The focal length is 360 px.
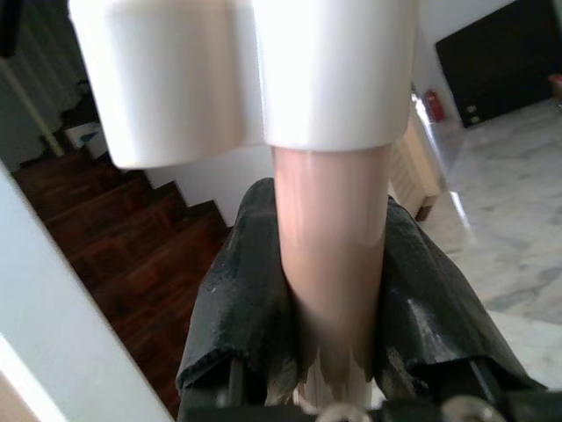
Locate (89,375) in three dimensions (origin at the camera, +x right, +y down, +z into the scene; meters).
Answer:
(-0.377, 0.333, 0.688)

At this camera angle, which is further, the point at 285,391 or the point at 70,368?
the point at 70,368

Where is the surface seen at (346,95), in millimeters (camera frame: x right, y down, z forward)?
(13, -22, 71)

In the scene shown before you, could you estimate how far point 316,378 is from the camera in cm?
6.5

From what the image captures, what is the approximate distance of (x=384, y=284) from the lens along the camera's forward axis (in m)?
0.061

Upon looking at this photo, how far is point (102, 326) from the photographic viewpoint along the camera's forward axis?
73.3cm

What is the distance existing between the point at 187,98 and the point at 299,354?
5.9 centimetres

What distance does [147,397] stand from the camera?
2.495 feet

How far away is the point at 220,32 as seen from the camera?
74 mm

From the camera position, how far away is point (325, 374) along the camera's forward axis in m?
0.064

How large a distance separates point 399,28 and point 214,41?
0.038 meters

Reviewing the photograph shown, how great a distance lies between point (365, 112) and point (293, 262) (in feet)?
0.115

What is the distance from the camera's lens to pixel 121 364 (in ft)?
2.416

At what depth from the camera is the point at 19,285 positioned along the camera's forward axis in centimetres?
63.7

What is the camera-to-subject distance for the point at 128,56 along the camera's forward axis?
0.074m

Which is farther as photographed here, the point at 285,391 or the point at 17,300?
the point at 17,300

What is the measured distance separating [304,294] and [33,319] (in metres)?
0.765

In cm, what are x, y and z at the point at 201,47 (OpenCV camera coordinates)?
(-1.7, -3.3, 7.4)

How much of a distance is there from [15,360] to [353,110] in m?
0.779

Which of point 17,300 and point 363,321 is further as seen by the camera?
point 17,300

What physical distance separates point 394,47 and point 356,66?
0.010m
